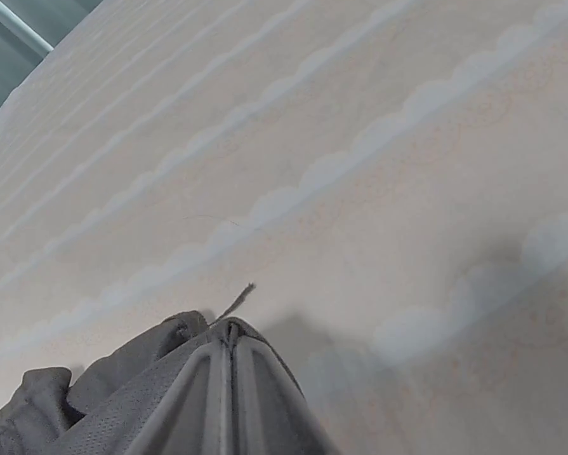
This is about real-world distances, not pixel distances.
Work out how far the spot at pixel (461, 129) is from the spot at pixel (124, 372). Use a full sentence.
Measured in 3D, the distance from the spot at pixel (461, 129) to the spot at pixel (124, 372) is 178 mm.
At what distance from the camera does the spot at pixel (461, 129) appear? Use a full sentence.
The spot at pixel (461, 129) appears at a camera distance of 130 mm.
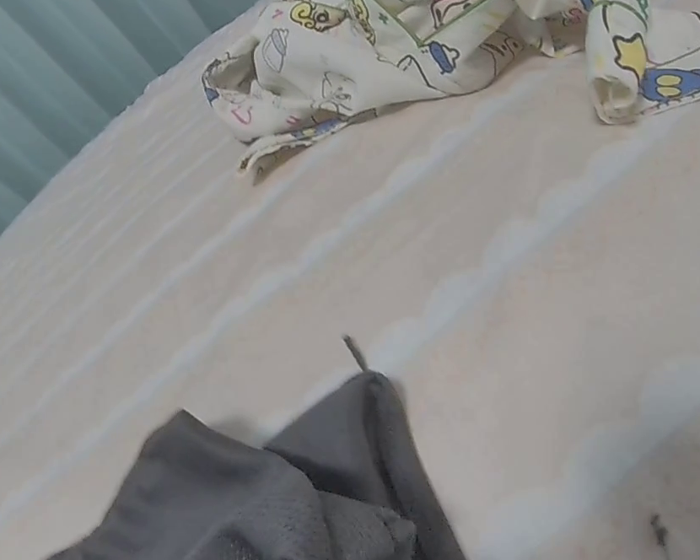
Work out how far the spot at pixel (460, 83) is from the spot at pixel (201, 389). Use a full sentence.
Measured in 3D, the distance from the spot at pixel (460, 83) to the spot at pixel (201, 389) is 215 mm.
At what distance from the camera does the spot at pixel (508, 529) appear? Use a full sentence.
The spot at pixel (508, 529) appears at a camera distance of 103 mm.
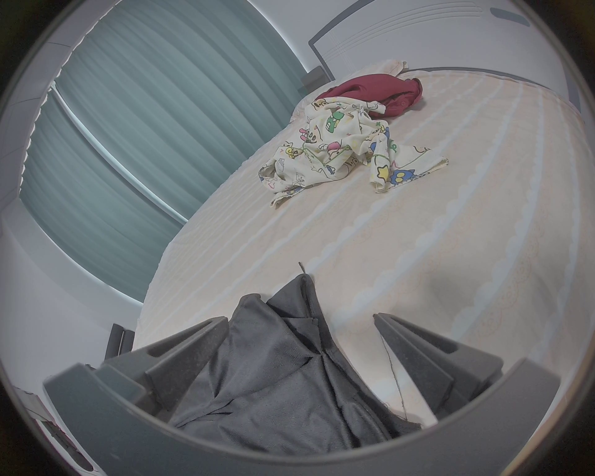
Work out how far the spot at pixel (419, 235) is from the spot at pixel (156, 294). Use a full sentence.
Measured in 3D, the distance from the spot at pixel (419, 235) to the spot at pixel (156, 294) is 1035 mm.
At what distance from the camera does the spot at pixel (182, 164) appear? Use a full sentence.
The spot at pixel (182, 164) appears at a camera distance of 1138 mm.
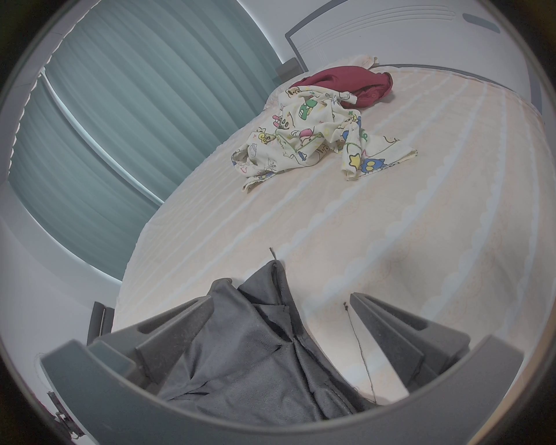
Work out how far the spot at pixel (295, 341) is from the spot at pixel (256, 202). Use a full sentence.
Measured in 3D, the distance from the spot at pixel (295, 341) to the spot at pixel (256, 202) is 237 mm.
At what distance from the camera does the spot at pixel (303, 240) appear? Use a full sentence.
The spot at pixel (303, 240) appears at a camera distance of 188 mm.
